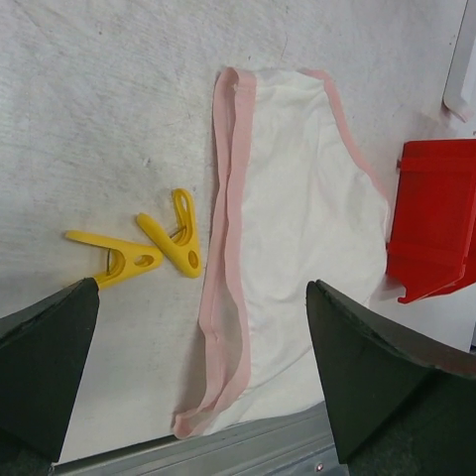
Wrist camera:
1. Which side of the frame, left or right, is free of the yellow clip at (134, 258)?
right
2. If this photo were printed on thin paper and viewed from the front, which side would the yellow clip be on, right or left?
left
